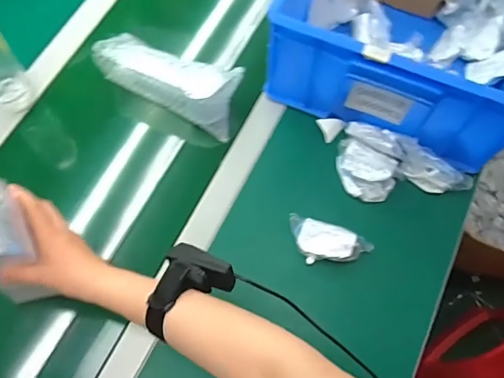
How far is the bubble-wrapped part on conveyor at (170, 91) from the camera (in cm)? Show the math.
Endpoints: (91, 54), (232, 97)
True size: about 21.7 cm
Size in pixels = sqrt((232 - 91)^2 + (97 - 54)^2) = 147 px
Focal length: about 450 px
Distance = focal length * true size / size in pixels = 450 * 21.7 / 147 = 66.4 cm
